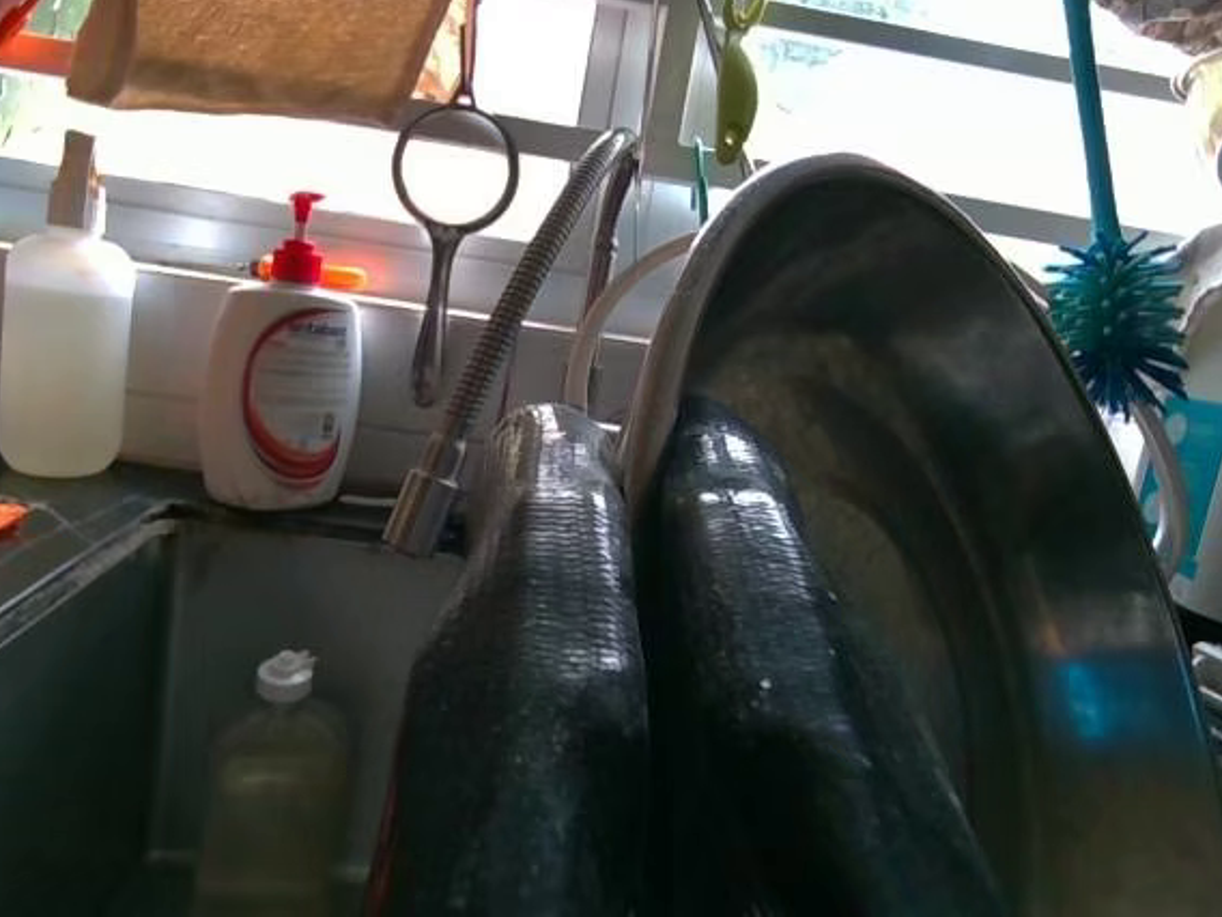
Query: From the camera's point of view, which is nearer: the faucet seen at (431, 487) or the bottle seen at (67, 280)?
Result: That's the faucet.
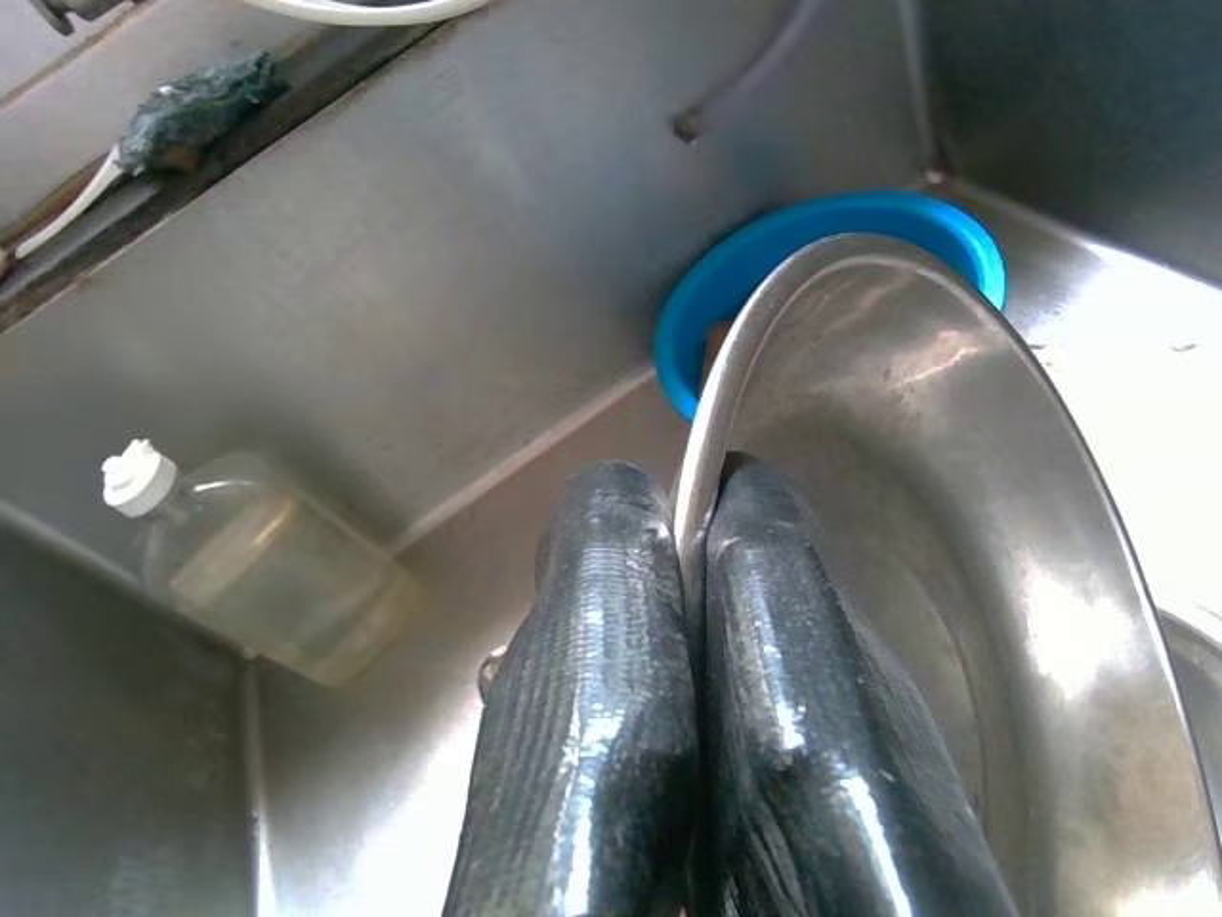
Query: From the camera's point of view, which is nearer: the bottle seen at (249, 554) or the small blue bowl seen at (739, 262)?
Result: That's the bottle.
